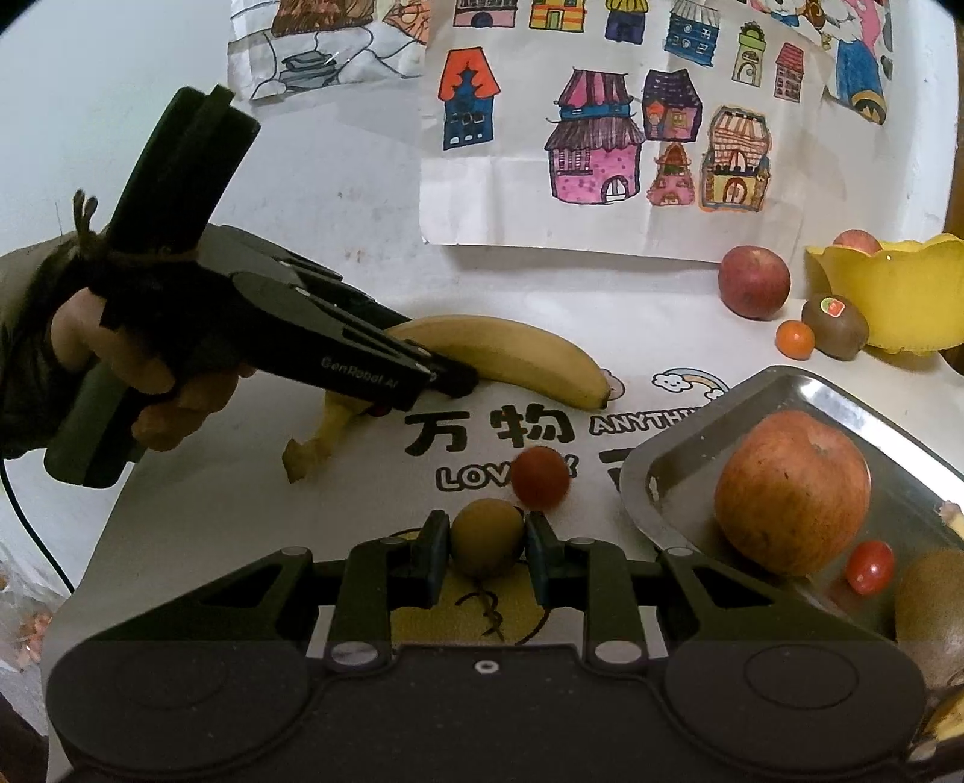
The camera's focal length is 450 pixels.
farther item, the apple vs the cherry tomato	The cherry tomato
the metal tray camera distance	20.0 cm
distance camera to the small round yellow-brown fruit	12.4 cm
the cherry tomato aperture needed	2.5 cm
